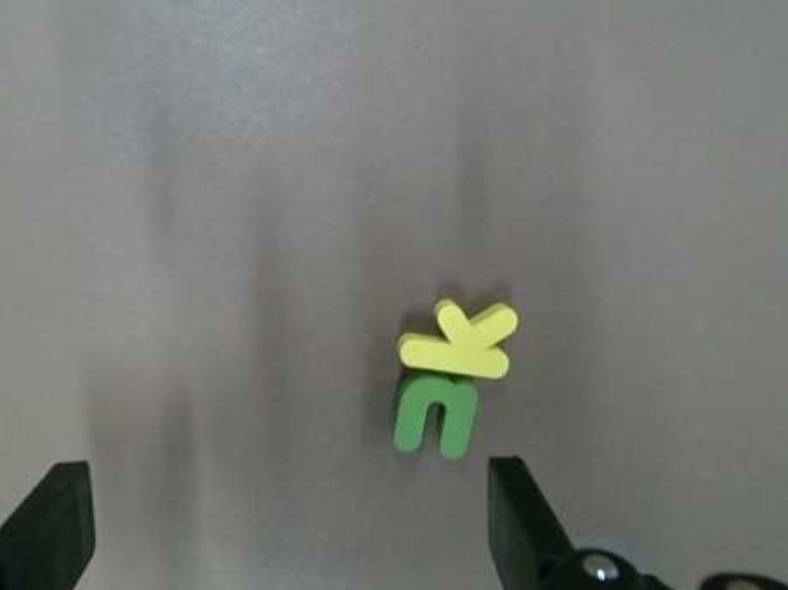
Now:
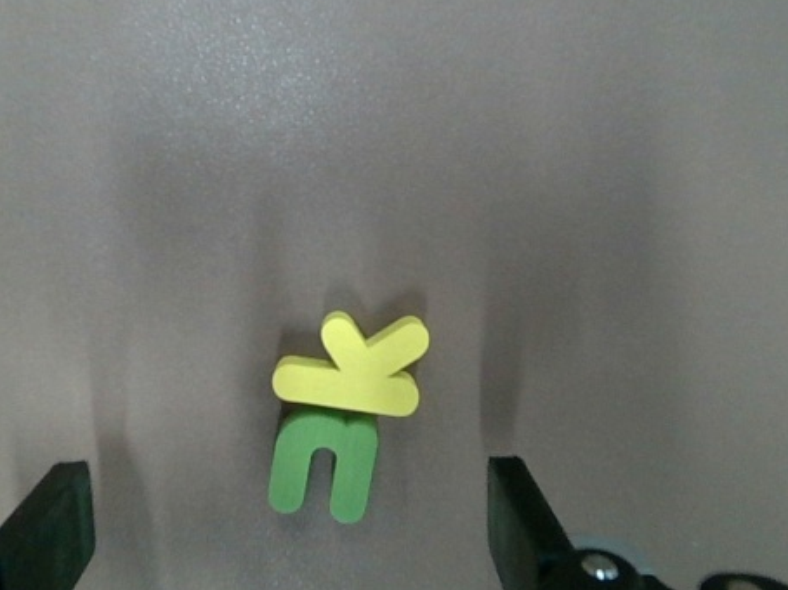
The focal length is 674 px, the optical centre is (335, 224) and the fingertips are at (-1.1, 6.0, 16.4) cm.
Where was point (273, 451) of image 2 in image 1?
[398, 405]
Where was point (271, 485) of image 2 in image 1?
[396, 431]
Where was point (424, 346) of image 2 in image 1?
[513, 326]
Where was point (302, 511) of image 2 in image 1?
[419, 449]
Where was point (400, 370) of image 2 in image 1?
[495, 344]
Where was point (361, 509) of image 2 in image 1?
[464, 447]
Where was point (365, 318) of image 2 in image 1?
[467, 303]
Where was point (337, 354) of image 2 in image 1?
[449, 331]
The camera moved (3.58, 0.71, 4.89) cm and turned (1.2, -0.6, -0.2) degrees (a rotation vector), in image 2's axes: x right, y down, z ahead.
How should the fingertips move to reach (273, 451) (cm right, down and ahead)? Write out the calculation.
Same point in image 1: (398, 405)
Lens distortion: small
Corrected for the turn = (398, 405) rotated by (-1.2, 0.6, 0.2) degrees = (405, 421)
Parallax in x = 405 − 273 = 132 px
Pixels from centre = 405 − 335 = 70 px
Depth = (focal length × move right − pixels from centre × move ahead) / parallax = (674 × 3.58 − 70 × 4.89) / 132 = (2412.92 − 342.3) / 132 = 2070.62 / 132 = 15.7 cm
Right of the camera = (x − centre x) × depth / focal length = (273 − 335) × 15.7 / 674 = -1.4 cm
Down from the camera = (y − centre y) × depth / focal length = (451 − 224) × 15.7 / 674 = 5.3 cm
From the fingertips = (right, down, depth) − fingertips = (-1.4, 5.3, 15.7) − (-1.1, 6.0, 16.4) = (-0.3, -0.7, -0.7) cm
Would closing now pinch that exact spot? yes
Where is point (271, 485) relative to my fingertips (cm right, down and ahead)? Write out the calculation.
Same point in image 1: (396, 431)
Lens distortion: small
Corrected for the turn = (396, 431) rotated by (-1.2, 0.6, 0.2) degrees = (403, 447)
Parallax in x = 403 − 271 = 132 px
Pixels from centre = 403 − 335 = 68 px
Depth = (focal length × move right − pixels from centre × move ahead) / parallax = (674 × 3.58 − 68 × 4.89) / 132 = (2412.92 − 332.52) / 132 = 2080.4 / 132 = 15.8 cm
Right of the camera = (x − centre x) × depth / focal length = (271 − 335) × 15.8 / 674 = -1.5 cm
Down from the camera = (y − centre y) × depth / focal length = (485 − 224) × 15.8 / 674 = 6.1 cm
From the fingertips = (right, down, depth) − fingertips = (-1.5, 6.1, 15.8) − (-1.1, 6.0, 16.4) = (-0.4, 0.1, -0.6) cm
Would closing now pinch that exact spot? yes
